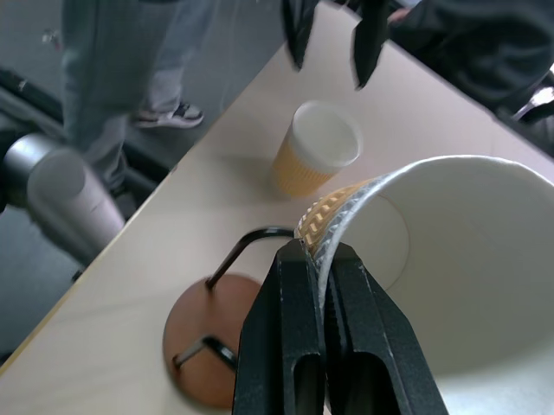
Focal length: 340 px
[request] If I'm looking through this camera, how far away is the spot at (294, 310)?
A: 6.4 cm B: 13.0 cm
[reply] A
[request] What's the distance from my viewpoint to the spot at (75, 48)?
A: 11.6 cm B: 36.6 cm C: 65.0 cm D: 20.7 cm
[reply] C
[request] What's the camera depth reading for the spot at (346, 296)?
A: 6.7 cm B: 3.3 cm
[reply] A
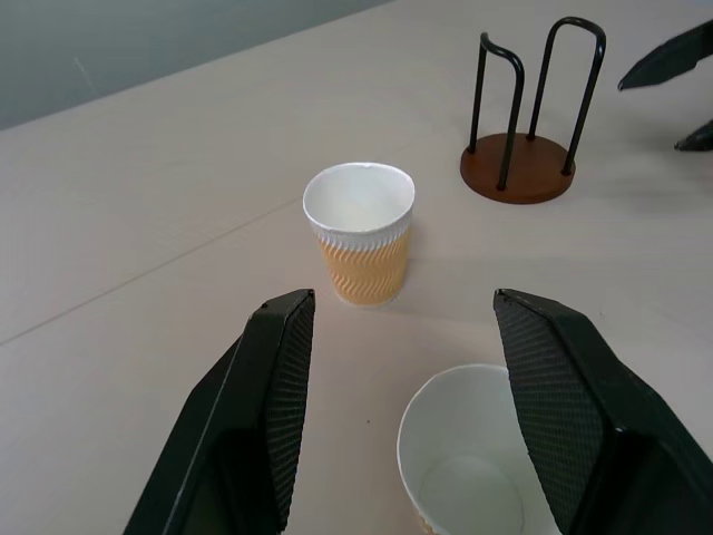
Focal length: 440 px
[request] If I'm looking through this camera, how far away is the spot at (521, 404)?
A: 5.2 cm B: 8.7 cm C: 14.4 cm
[reply] B
[request] What's the distance from my viewpoint to the spot at (538, 446)?
A: 7.9 cm B: 12.2 cm
[reply] A
[request] What's the camera depth reading for the spot at (335, 314)?
A: 55.8 cm B: 93.7 cm C: 157.4 cm D: 33.2 cm
[reply] D
